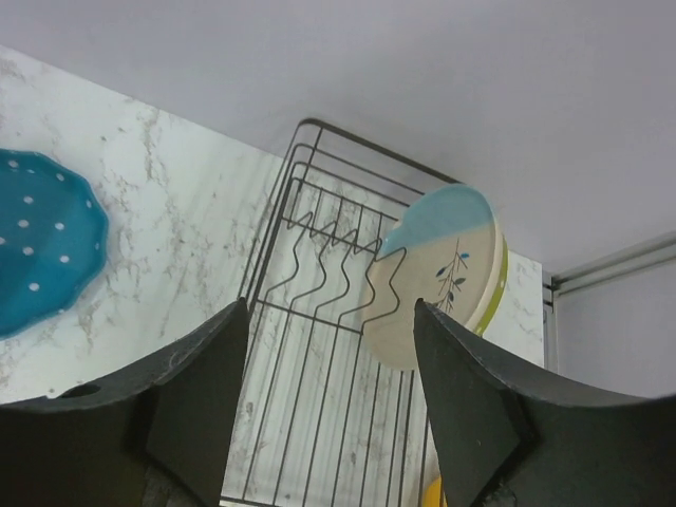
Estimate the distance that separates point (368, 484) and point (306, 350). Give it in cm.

16.1 cm

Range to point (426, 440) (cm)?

49.5 cm

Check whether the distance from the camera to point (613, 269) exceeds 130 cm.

no

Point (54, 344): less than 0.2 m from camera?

no

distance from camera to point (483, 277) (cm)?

36.3 cm

